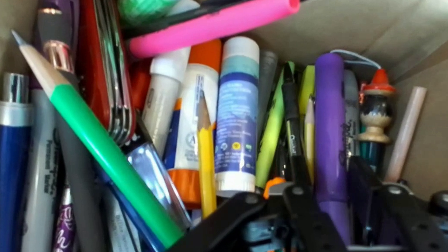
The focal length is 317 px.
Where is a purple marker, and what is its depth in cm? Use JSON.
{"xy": [329, 127], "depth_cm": 17.9}
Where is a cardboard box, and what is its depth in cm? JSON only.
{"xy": [444, 127], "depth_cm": 15.6}
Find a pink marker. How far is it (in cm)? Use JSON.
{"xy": [217, 23], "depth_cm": 13.1}
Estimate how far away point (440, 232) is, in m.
0.09
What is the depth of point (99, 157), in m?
0.13
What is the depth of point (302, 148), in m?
0.18
